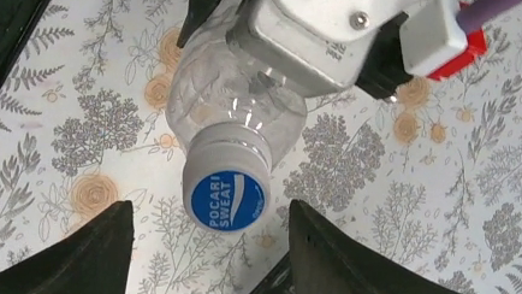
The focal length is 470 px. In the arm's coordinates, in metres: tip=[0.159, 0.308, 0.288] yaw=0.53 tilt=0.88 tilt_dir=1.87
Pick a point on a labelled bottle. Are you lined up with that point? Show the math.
Labelled bottle: at (233, 118)
Going straight down, the gripper lands at: (202, 207)
Offset right in the picture ≈ 0.015 m
Offset up in the picture ≈ 0.030 m
Picture right, in the arm's axes = (cos(yaw), sin(yaw)) = (cos(0.53), sin(0.53)) = (0.863, 0.506)
Picture up, in the arm's axes = (-sin(yaw), cos(yaw)) = (-0.506, 0.863)
Move = offset right · picture right + offset up · picture up = 0.015 · (0.863, 0.506) + 0.030 · (-0.506, 0.863) = (-0.002, 0.033) m
Target = tip + move = (0.159, 0.308) + (-0.002, 0.033) = (0.157, 0.341) m
Distance to move = √((-0.002)² + 0.033²) = 0.033 m
Lined up (within 0.02 m)? 0.033 ≥ 0.02, so no
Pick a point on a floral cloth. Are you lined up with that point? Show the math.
Floral cloth: at (467, 181)
Going straight down, the gripper lands at: (202, 207)
Offset right in the picture ≈ 0.352 m
Offset up in the picture ≈ -0.021 m (as if seen from straight overhead; perspective puts the point's pixel above the landing spot)
Picture right, in the arm's axes = (cos(yaw), sin(yaw)) = (cos(0.53), sin(0.53)) = (0.863, 0.506)
Picture up, in the arm's axes = (-sin(yaw), cos(yaw)) = (-0.506, 0.863)
Move = offset right · picture right + offset up · picture up = 0.352 · (0.863, 0.506) + (-0.021) · (-0.506, 0.863) = (0.314, 0.160) m
Target = tip + move = (0.159, 0.308) + (0.314, 0.160) = (0.473, 0.468) m
Distance to move = √(0.314² + 0.160²) = 0.352 m
Lined up (within 0.02 m)? 0.352 ≥ 0.02, so no
